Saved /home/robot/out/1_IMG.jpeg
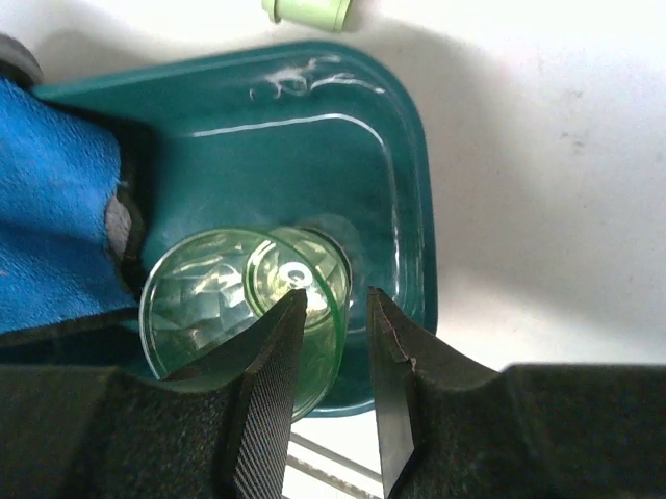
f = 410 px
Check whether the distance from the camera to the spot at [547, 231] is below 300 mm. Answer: Yep
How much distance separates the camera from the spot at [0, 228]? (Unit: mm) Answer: Around 208 mm
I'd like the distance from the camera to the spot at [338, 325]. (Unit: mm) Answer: Around 160 mm
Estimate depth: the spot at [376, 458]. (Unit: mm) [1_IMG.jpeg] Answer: Around 253 mm
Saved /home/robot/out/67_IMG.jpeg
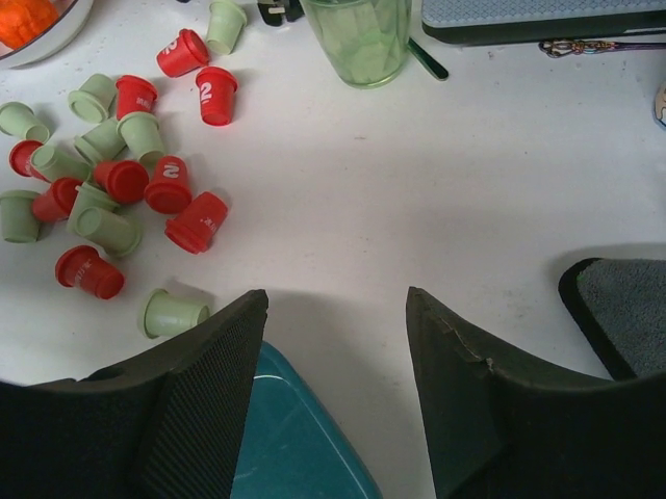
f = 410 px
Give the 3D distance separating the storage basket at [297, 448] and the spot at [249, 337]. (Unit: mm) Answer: Around 155 mm
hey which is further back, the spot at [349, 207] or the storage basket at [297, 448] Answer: The spot at [349, 207]
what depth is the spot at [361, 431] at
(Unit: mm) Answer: Around 249 mm
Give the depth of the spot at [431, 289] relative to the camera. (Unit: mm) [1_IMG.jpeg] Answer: Around 168 mm
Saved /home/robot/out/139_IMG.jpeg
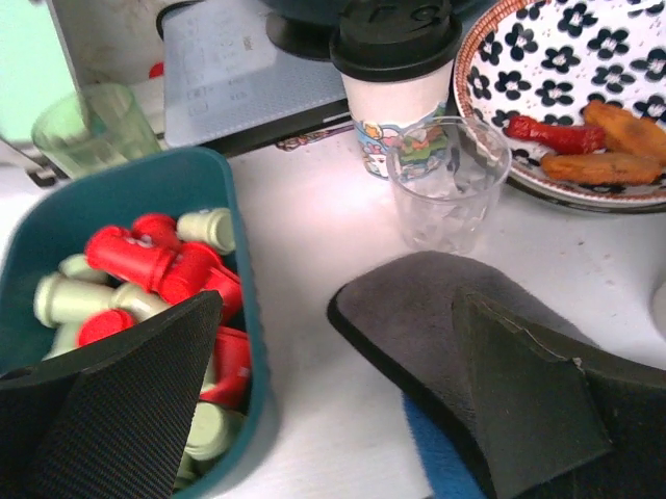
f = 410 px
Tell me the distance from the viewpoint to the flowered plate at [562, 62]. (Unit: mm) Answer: Around 324 mm
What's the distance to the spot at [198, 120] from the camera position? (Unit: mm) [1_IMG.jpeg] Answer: Around 230 mm
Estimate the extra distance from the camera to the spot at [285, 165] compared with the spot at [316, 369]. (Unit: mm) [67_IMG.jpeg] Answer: Around 67 mm
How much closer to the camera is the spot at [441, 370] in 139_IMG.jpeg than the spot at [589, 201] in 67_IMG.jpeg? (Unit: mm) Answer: 77 mm
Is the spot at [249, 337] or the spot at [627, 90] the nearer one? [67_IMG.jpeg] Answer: The spot at [249, 337]
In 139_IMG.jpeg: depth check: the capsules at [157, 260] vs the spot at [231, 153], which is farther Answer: The spot at [231, 153]
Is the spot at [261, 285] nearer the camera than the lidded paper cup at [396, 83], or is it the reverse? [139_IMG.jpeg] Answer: The lidded paper cup at [396, 83]
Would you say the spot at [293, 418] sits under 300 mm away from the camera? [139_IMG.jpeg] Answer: Yep
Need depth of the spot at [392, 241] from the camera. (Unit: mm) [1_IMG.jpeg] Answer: Around 229 mm
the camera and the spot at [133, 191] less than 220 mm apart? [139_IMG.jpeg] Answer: Nope
